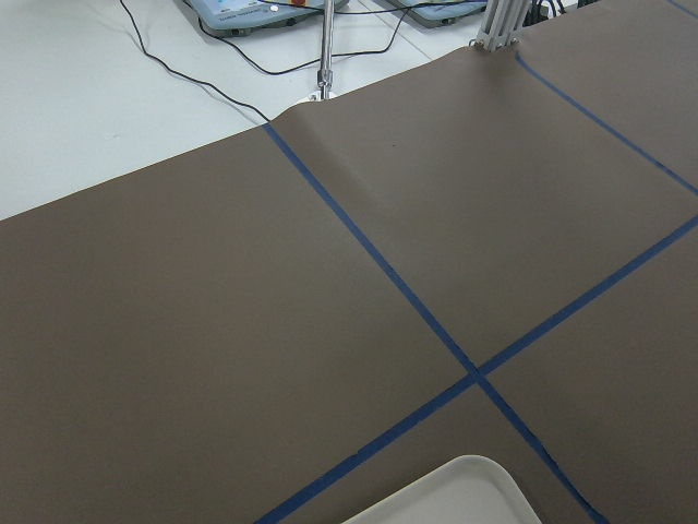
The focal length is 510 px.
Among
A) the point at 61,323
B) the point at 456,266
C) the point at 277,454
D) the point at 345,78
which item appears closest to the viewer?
the point at 277,454

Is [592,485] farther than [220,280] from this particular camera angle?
No

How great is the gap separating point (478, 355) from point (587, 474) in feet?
0.43

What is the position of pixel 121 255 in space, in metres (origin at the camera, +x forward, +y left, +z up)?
(0.512, 0.230, 0.009)

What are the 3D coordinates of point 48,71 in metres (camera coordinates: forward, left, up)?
(0.839, 0.500, 0.321)

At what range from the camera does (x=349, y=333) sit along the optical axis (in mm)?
480

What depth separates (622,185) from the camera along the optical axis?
2.043ft

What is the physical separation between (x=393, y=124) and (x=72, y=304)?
1.392 feet

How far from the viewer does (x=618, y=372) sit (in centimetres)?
47.6

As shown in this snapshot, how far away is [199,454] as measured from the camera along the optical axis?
408 mm

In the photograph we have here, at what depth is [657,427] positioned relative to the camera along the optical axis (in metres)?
0.45

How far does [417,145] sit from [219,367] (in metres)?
0.36

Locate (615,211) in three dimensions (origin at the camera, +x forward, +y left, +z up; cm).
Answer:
(59.6, -31.3, 6.3)

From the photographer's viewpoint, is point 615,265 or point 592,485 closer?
point 592,485

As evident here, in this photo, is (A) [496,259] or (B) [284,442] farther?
(A) [496,259]

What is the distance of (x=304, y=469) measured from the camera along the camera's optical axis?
40.7 cm

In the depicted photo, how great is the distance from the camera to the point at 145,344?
460 mm

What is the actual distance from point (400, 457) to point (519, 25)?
65.2 centimetres

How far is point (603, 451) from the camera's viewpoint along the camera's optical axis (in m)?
0.43

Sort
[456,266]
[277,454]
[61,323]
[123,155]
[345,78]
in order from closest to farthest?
1. [277,454]
2. [61,323]
3. [456,266]
4. [123,155]
5. [345,78]

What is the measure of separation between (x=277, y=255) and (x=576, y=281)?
1.033 feet

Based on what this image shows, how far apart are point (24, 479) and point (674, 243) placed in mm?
673

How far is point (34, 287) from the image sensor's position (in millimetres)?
484
